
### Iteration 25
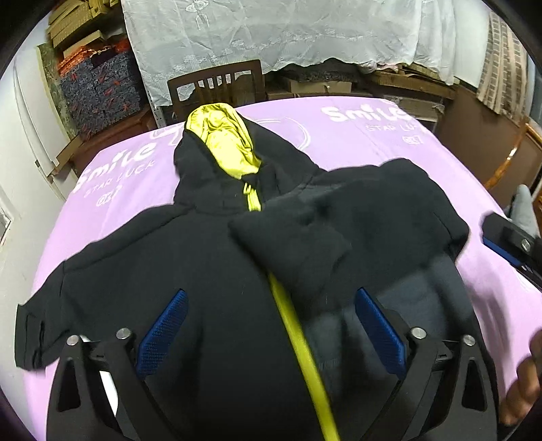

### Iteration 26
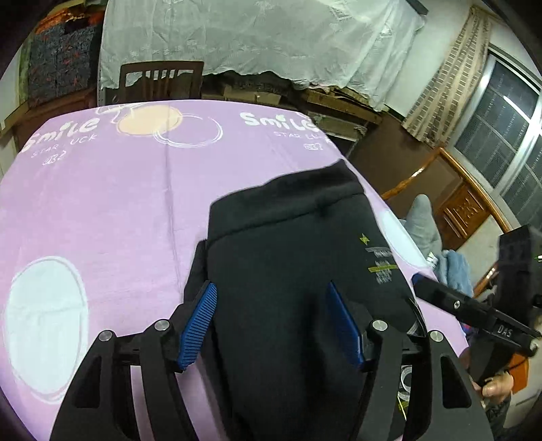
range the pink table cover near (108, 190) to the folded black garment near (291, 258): 259 millimeters
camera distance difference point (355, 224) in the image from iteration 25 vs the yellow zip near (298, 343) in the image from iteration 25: 46 millimeters
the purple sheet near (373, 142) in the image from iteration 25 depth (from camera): 320 millimeters
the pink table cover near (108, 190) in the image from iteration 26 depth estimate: 216 millimeters
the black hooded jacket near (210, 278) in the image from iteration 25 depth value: 170 millimeters
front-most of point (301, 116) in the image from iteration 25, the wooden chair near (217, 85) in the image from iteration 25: Point (301, 116) in the image from iteration 25
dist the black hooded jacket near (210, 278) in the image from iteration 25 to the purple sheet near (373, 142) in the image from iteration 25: 342 millimeters
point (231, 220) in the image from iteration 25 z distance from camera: 198 millimeters
